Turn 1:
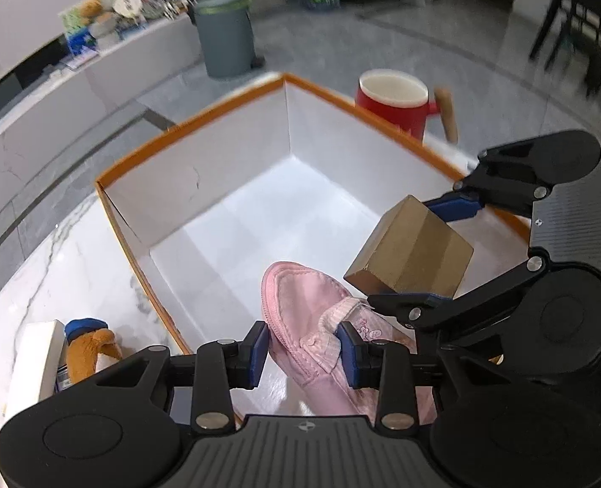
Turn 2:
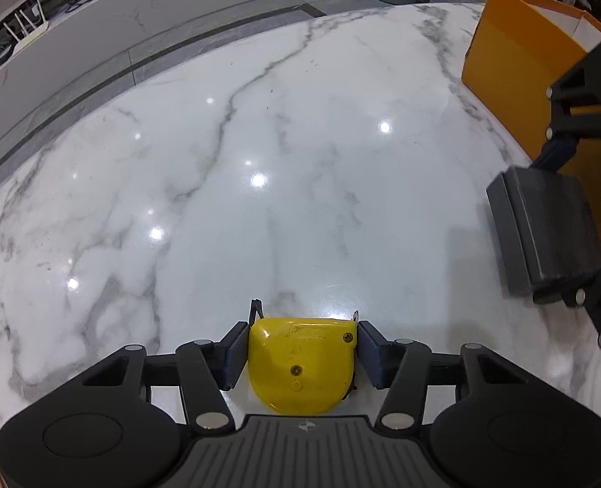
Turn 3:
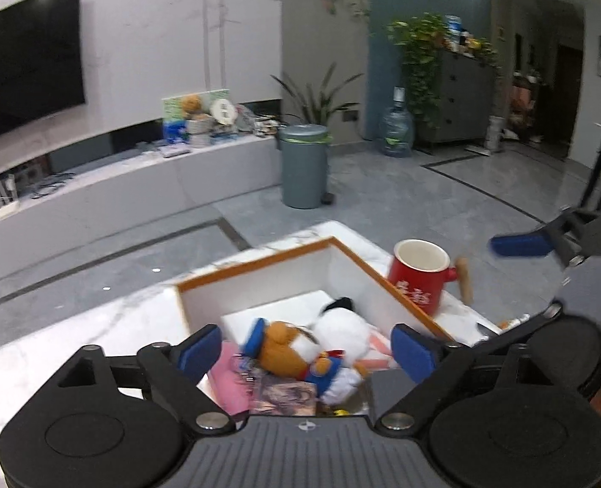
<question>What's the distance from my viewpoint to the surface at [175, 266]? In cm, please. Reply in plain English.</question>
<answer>The camera is separated from the surface at [175, 266] by 120.4 centimeters.</answer>
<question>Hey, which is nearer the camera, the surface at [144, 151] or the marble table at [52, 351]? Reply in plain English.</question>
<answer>In this photo, of the surface at [144, 151] and the marble table at [52, 351], the one closer to the camera is the marble table at [52, 351].</answer>
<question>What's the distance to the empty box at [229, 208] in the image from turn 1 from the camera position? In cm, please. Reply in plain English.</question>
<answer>Seen from the camera, the empty box at [229, 208] in the image from turn 1 lies at a depth of 31.5 centimeters.</answer>
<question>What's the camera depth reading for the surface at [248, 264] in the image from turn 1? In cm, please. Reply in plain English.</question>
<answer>The surface at [248, 264] in the image from turn 1 appears at a camera distance of 27.6 centimeters.</answer>
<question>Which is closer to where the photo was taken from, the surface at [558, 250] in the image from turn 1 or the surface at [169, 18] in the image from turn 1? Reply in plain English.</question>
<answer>Out of the surface at [558, 250] in the image from turn 1 and the surface at [169, 18] in the image from turn 1, closest to the camera is the surface at [558, 250] in the image from turn 1.</answer>
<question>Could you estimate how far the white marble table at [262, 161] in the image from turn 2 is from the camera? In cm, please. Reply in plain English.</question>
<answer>Along the camera's viewing axis, the white marble table at [262, 161] in the image from turn 2 is 21.2 centimeters out.</answer>
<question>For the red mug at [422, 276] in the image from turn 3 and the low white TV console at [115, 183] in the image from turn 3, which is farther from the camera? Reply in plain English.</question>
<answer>Given the red mug at [422, 276] in the image from turn 3 and the low white TV console at [115, 183] in the image from turn 3, the farther one from the lens is the low white TV console.</answer>
